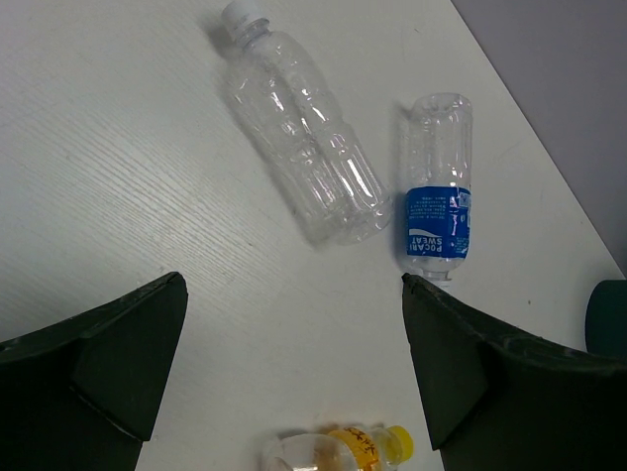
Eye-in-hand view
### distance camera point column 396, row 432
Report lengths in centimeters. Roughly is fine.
38 cm.

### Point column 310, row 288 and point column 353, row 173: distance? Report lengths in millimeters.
112 mm.

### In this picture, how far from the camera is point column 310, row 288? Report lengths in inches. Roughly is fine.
14 in.

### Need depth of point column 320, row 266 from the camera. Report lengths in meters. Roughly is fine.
0.37 m.

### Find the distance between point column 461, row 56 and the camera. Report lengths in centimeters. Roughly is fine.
49 cm.

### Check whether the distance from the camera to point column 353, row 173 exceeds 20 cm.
Yes.

